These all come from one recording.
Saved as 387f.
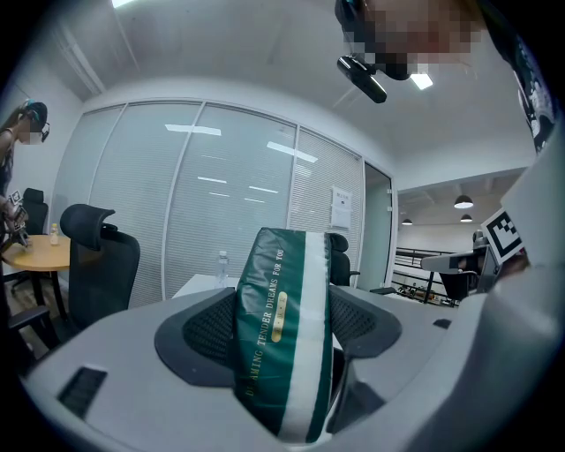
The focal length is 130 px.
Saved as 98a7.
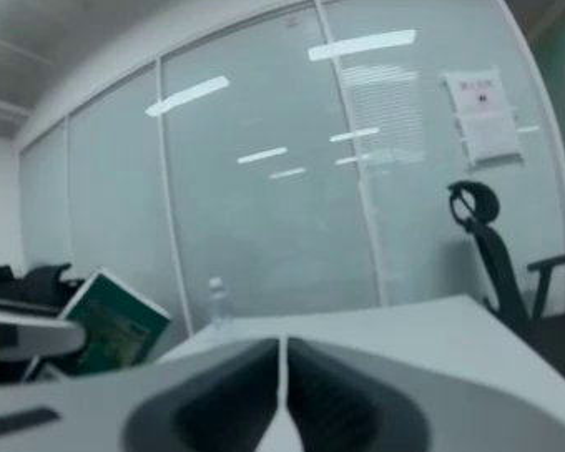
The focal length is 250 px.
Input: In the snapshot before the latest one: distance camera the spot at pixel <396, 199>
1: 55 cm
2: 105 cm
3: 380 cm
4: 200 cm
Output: 4
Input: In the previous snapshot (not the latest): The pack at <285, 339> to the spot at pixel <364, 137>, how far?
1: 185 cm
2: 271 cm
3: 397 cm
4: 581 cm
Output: 2
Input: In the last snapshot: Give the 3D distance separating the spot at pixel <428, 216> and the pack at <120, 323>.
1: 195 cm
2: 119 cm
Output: 2
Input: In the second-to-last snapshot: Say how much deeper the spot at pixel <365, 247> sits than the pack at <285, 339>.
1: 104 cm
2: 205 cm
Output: 2
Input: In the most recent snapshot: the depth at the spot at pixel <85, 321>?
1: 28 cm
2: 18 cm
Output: 2
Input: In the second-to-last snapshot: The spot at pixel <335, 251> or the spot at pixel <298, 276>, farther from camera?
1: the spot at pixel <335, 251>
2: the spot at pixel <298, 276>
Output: 1
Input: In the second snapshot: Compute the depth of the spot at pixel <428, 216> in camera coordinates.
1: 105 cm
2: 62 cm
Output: 1
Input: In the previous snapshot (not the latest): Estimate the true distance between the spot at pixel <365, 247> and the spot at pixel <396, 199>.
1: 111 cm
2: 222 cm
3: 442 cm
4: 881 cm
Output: 1
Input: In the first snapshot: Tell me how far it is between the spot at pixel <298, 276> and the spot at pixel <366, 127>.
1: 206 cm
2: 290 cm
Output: 2
